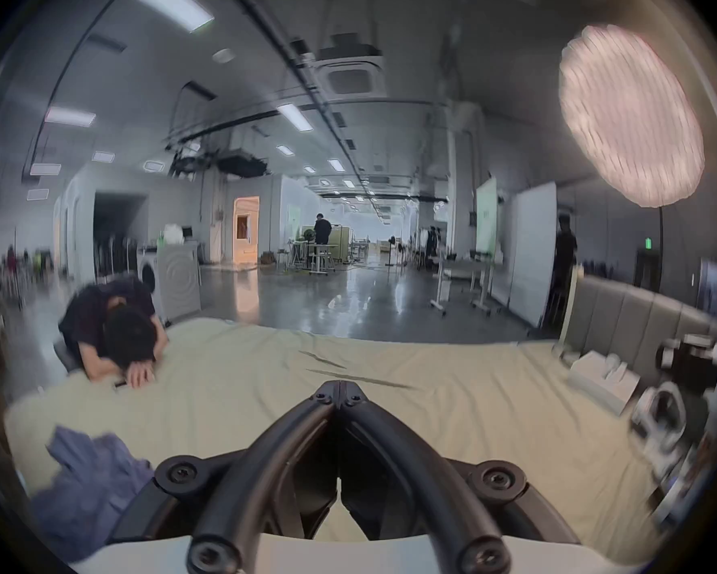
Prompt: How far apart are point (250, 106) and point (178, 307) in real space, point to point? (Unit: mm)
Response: Around 4457 mm

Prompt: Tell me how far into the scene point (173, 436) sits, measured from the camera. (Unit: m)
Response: Around 0.32 m

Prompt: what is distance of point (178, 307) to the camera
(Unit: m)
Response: Around 2.01 m

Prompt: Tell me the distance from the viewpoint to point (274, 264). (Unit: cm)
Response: Around 662 cm

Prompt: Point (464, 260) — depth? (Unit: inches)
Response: Around 119 in

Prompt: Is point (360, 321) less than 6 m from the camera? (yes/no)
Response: Yes

